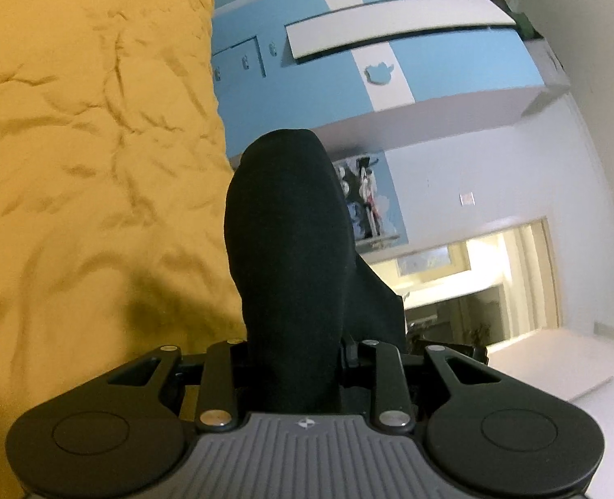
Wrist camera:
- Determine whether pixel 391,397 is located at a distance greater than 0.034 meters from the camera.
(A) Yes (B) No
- (A)
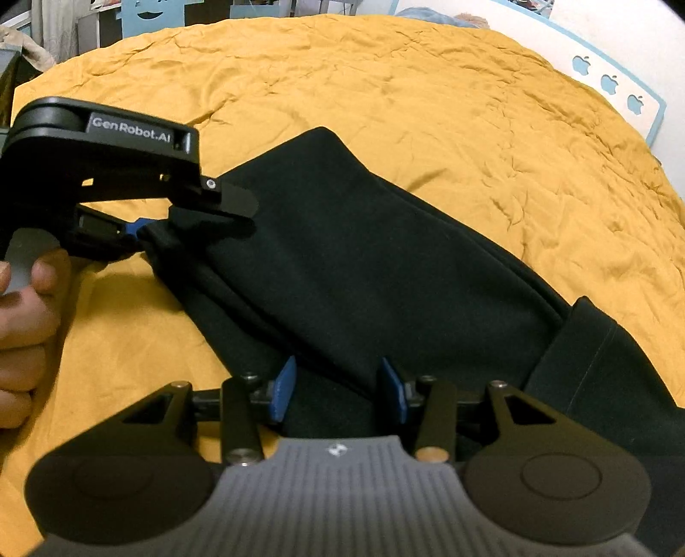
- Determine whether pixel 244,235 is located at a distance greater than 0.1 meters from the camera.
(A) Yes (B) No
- (A)
